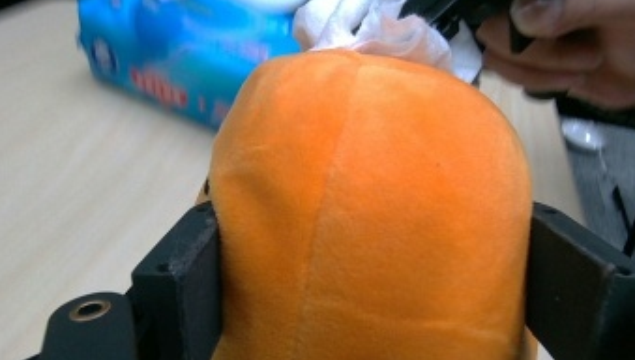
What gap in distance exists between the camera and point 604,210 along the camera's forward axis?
1211 millimetres

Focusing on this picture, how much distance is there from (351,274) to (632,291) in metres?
0.045

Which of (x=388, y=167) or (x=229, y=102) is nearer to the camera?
(x=388, y=167)

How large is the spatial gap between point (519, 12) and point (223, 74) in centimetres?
19.6

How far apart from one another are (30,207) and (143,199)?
0.066 meters

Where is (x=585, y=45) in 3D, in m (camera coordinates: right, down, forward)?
(0.119, -0.059, 0.177)

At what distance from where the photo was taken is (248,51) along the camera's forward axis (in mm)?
289

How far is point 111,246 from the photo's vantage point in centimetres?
23.7

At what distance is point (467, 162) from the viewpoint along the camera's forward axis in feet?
0.248

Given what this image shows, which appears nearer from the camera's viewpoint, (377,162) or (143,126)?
(377,162)

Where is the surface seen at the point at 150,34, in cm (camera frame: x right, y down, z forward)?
(-12.2, -10.7, 30.8)

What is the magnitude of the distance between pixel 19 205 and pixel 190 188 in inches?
4.02

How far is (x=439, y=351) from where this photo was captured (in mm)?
69

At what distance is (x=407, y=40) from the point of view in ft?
0.354

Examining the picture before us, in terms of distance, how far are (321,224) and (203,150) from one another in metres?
0.252

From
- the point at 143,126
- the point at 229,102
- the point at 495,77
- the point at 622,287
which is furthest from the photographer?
the point at 495,77

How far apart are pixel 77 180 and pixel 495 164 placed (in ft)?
0.916

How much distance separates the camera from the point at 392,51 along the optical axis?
0.107 meters

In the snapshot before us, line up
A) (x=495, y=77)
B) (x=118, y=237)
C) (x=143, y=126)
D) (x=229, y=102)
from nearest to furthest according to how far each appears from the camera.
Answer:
(x=118, y=237)
(x=229, y=102)
(x=143, y=126)
(x=495, y=77)

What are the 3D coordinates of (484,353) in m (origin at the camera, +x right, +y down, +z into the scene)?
(0.030, 0.031, 0.071)

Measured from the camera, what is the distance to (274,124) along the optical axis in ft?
0.263

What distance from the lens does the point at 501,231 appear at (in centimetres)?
7.4

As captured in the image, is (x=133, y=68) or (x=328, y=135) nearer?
(x=328, y=135)
